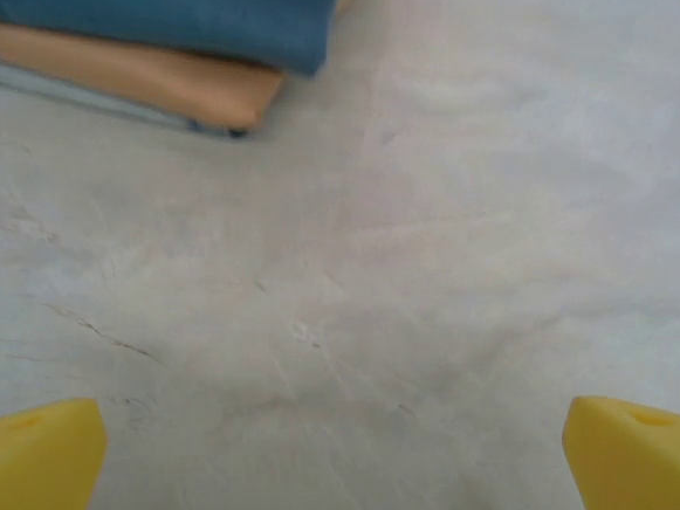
The depth of the point at <380, 504> is 116 mm.
Measured from the camera, the point at <197, 56> is 156 mm away.
From the camera's viewpoint, the closer of the point at <251, 115> and the point at <124, 137> is the point at <251, 115>.
Of the pair the point at <118, 261> and the point at <619, 202>, the one farther out is the point at <619, 202>.
Relative to the camera, the point at <583, 339> sits at a depth of 145 mm.
Taking depth into account, the point at <380, 504> and the point at <124, 137> are 166 mm apart.
